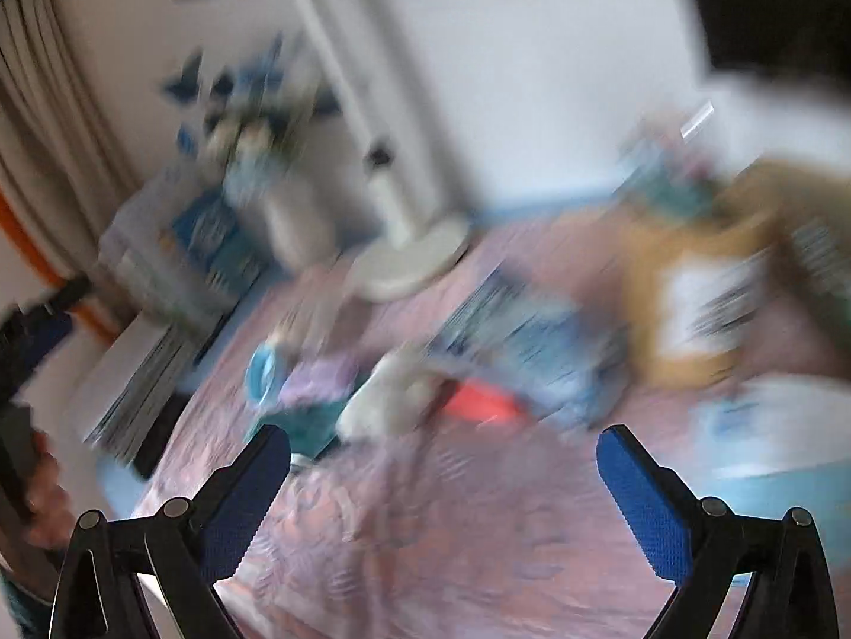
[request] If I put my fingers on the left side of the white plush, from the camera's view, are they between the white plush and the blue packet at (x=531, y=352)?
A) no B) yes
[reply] A
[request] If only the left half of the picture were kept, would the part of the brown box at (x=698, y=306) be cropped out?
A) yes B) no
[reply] A
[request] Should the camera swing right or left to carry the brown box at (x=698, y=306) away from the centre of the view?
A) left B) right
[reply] A
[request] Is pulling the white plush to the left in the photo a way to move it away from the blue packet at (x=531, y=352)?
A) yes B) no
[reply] A
